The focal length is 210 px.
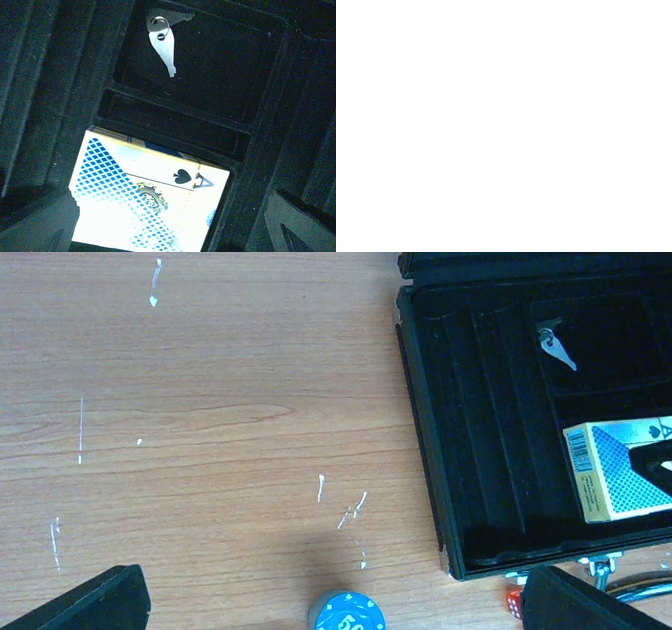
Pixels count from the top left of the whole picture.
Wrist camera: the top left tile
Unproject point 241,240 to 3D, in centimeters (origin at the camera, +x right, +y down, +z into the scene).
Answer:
(5.2, 8.2, 14.5)

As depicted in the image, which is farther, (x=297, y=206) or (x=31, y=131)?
(x=31, y=131)

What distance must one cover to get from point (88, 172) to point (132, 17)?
0.105 metres

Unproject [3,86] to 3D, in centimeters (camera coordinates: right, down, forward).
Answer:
(-11.7, -2.8, 14.4)

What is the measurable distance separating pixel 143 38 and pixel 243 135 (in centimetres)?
9.8

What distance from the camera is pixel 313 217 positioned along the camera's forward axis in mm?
66

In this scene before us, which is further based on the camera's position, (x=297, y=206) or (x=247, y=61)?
(x=247, y=61)

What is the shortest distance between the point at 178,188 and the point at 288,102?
9.7 cm

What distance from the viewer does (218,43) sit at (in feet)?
0.475

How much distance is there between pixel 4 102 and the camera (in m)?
0.145

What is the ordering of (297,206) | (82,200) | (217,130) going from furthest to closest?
(217,130) > (82,200) > (297,206)

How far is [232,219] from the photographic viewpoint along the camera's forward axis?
0.471 ft

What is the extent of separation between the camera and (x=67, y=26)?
0.139 m

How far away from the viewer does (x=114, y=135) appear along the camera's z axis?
0.419ft

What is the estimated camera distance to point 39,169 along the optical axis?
0.145m

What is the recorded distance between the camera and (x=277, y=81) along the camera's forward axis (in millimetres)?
136

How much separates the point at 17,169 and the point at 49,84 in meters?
0.065

